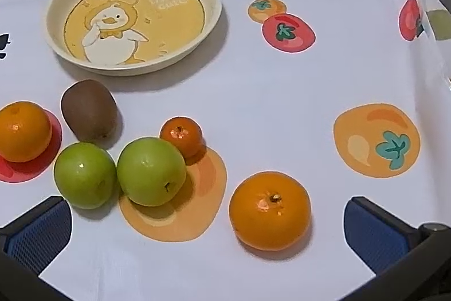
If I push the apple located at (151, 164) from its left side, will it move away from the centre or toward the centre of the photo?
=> Toward the centre.
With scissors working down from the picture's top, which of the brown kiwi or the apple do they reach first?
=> The brown kiwi.
